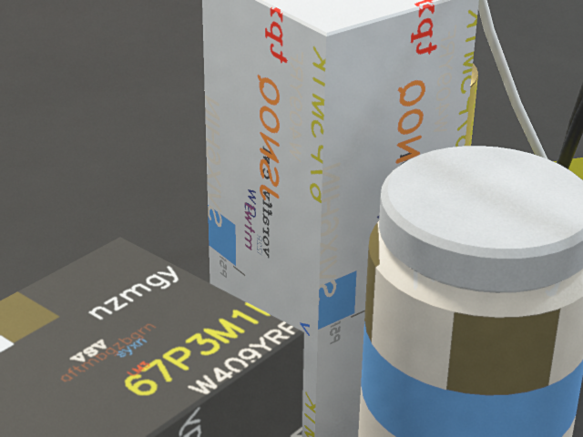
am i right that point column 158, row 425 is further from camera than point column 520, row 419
No
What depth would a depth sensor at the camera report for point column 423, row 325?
13.9 inches
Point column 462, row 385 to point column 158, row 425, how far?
5.1 inches
